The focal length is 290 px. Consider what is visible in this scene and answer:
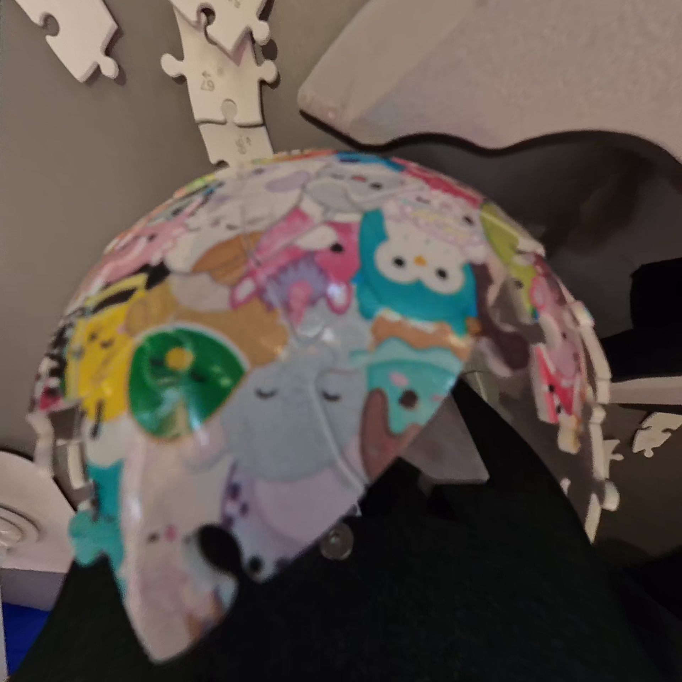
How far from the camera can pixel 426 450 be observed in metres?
0.071

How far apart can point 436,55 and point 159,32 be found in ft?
0.372

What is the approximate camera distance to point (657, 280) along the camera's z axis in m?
0.092

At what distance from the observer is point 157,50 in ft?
0.325

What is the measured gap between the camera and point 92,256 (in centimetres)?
13.9

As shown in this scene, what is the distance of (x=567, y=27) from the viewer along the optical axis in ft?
0.111

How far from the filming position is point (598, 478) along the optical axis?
0.062m

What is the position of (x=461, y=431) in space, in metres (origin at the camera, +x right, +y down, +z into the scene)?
(0.031, 0.023, 0.074)

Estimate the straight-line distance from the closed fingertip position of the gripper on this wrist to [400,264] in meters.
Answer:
0.109

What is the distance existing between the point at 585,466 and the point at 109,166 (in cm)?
18.9

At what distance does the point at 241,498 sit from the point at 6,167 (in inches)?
7.08

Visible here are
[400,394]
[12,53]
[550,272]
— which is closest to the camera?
[400,394]

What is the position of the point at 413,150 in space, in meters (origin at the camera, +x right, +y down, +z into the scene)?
(0.029, -0.075, 0.113)

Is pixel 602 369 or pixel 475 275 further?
pixel 602 369

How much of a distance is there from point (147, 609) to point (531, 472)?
7.4cm

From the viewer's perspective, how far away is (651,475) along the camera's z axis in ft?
0.711

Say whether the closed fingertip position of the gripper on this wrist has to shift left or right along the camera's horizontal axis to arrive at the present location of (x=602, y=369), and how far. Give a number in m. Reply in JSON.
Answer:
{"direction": "right", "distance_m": 0.055}

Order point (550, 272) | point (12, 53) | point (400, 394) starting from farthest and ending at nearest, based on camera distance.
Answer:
point (12, 53) > point (550, 272) > point (400, 394)

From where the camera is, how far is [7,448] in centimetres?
21.8

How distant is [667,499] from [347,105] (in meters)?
0.364

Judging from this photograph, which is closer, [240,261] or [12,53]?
[240,261]

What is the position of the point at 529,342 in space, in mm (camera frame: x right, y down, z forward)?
(27, 0, 41)

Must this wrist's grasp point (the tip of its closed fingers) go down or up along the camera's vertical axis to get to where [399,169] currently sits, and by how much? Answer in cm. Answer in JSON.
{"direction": "up", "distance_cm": 1.8}

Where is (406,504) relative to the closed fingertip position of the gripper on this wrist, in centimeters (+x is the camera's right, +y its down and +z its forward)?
(1.5, 4.3, -8.4)

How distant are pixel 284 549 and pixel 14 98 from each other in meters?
0.179

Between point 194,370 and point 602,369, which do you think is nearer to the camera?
point 194,370

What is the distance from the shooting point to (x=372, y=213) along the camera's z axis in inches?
1.47
